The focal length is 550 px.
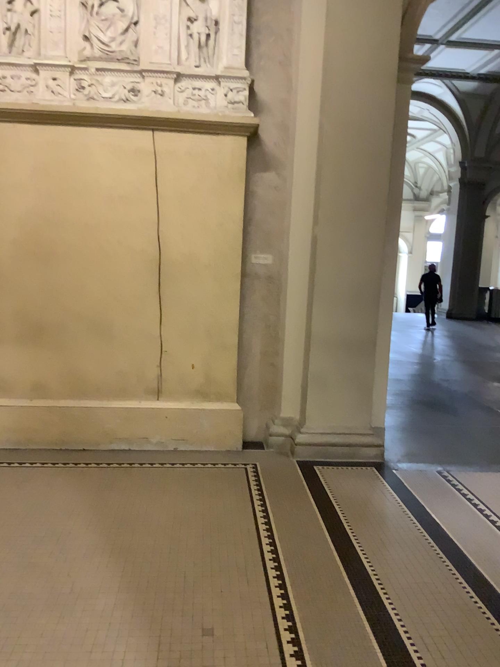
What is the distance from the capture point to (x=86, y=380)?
176 inches

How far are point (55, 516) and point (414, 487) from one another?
96.4 inches

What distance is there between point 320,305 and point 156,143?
5.89ft

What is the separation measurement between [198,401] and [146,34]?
290 centimetres

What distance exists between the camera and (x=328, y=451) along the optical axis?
177 inches

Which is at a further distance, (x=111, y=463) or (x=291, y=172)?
(x=291, y=172)

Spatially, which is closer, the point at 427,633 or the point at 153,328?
the point at 427,633

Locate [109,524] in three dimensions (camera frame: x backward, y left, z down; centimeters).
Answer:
(-328, 83, 117)

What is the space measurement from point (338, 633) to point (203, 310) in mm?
2648

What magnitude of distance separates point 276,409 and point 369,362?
0.90 metres

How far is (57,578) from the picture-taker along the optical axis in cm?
271

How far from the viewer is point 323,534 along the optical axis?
3240 mm

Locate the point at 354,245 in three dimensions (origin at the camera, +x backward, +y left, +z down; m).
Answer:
(-4.37, -0.83, -0.64)

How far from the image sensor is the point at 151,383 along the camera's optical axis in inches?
178

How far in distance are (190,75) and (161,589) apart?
11.9 feet

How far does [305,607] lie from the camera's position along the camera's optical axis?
256cm

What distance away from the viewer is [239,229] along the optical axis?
182 inches

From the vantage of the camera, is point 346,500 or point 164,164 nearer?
point 346,500

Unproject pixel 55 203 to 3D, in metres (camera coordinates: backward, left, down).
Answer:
(-4.29, 1.51, -0.95)

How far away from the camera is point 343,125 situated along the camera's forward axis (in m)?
4.25

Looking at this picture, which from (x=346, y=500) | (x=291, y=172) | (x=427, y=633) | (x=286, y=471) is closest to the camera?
(x=427, y=633)

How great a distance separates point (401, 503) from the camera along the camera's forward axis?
3.72 m

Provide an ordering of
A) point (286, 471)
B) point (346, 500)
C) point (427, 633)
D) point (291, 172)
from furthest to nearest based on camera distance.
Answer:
1. point (291, 172)
2. point (286, 471)
3. point (346, 500)
4. point (427, 633)
